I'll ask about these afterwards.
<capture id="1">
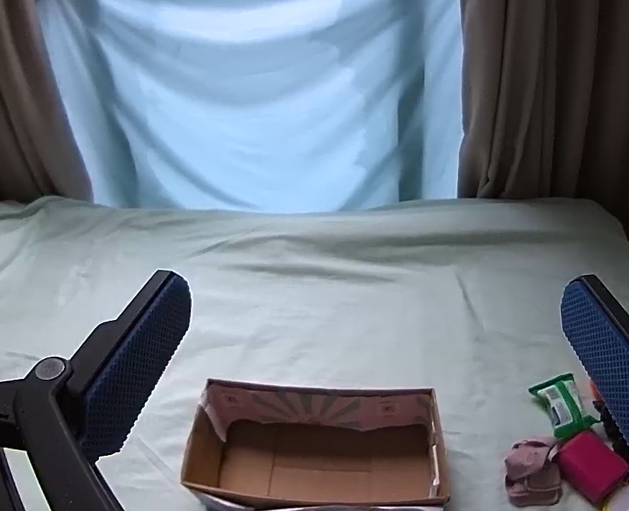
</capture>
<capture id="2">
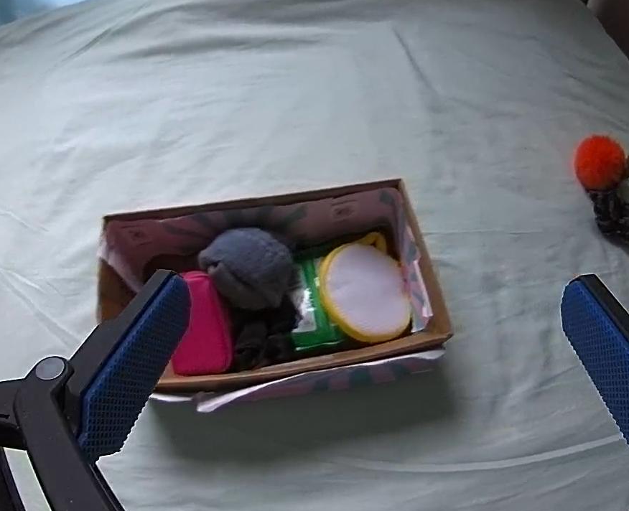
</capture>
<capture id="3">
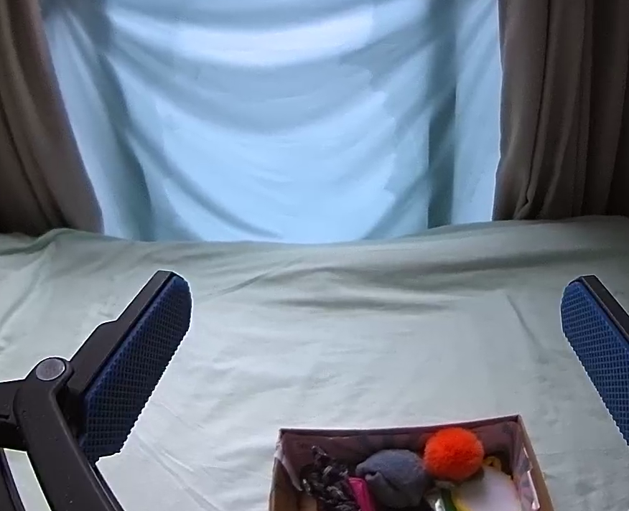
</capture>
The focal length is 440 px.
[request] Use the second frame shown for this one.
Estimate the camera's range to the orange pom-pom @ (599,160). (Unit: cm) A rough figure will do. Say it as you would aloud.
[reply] forty-eight centimetres
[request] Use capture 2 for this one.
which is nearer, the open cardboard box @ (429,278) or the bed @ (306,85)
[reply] the open cardboard box
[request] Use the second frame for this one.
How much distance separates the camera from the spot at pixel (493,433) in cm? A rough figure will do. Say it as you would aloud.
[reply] forty-one centimetres
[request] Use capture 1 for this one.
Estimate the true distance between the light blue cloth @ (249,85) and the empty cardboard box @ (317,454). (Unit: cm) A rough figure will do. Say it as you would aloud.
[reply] eighty-six centimetres
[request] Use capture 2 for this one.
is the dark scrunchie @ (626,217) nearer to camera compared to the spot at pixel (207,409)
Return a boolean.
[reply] false
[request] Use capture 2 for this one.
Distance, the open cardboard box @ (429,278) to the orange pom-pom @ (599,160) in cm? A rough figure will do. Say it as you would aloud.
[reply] thirty centimetres
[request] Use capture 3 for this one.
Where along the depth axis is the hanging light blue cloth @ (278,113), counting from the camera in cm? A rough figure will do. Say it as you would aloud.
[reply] one hundred three centimetres
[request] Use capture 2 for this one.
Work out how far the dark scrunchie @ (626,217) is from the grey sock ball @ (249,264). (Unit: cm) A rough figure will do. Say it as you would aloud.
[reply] forty-six centimetres
